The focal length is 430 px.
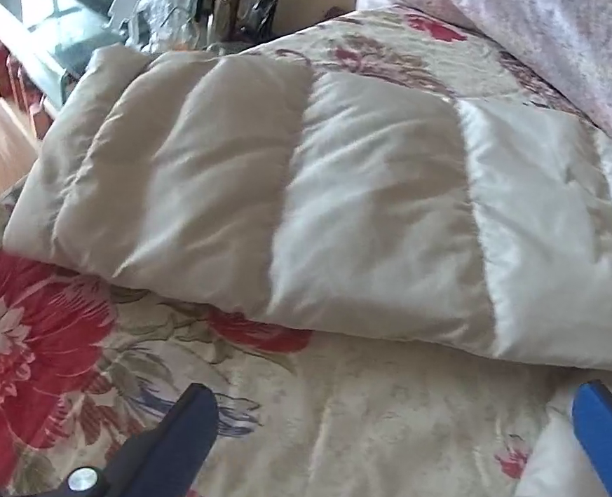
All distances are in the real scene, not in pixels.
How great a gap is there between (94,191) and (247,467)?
0.123 metres

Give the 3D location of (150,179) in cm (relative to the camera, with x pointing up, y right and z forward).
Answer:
(2.9, -6.7, 17.5)

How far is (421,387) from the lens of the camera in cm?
16.8

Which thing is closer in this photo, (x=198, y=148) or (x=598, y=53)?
(x=198, y=148)

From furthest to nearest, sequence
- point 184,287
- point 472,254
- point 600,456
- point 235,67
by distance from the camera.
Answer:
point 235,67 → point 472,254 → point 184,287 → point 600,456

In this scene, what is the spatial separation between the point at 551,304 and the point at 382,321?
2.94 inches

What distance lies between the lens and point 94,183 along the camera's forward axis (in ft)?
0.543

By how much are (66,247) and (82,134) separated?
56 millimetres

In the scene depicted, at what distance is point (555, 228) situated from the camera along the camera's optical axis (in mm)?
186

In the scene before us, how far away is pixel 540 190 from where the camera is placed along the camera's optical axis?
20.2cm

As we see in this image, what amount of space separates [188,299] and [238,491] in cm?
7.2

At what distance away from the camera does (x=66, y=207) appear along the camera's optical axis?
0.158 metres

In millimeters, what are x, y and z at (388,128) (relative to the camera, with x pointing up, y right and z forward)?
(62, 40, 212)

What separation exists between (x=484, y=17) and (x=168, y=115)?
0.342m

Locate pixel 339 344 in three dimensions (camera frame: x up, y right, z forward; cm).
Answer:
(-3.9, 1.3, 17.4)

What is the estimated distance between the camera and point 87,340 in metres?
0.155

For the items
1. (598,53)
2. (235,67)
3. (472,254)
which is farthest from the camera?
(598,53)

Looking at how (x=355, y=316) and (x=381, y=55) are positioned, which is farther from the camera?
(x=381, y=55)

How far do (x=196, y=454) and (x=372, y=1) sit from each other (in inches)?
19.29

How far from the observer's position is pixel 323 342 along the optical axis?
0.173m

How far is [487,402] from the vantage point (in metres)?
0.167

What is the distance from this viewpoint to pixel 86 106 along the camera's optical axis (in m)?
0.182

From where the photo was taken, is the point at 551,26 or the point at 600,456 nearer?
the point at 600,456
